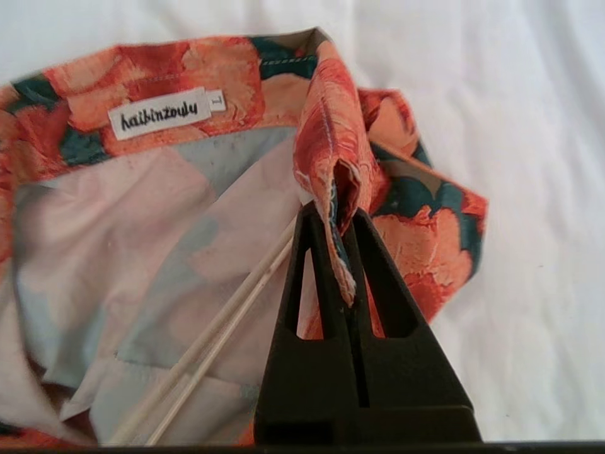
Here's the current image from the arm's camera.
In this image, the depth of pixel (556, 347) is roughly 0.25 metres.
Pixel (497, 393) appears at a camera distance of 0.25 metres.
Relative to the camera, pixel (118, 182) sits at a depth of 0.21 metres.
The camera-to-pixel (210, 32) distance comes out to 0.22 metres.
